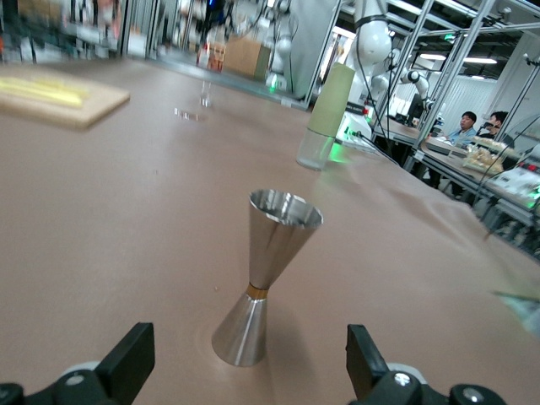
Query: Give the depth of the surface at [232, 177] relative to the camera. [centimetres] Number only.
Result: 55.7
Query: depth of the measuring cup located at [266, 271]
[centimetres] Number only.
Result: 21.9
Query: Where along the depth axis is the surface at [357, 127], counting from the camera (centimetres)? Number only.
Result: 124.2
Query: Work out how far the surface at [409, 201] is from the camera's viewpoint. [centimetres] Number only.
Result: 76.7
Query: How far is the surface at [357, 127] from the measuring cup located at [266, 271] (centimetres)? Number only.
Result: 112.7
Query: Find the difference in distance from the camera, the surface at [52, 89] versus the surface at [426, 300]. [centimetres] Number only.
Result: 23.6
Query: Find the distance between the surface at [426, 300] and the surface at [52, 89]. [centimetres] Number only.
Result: 72.6
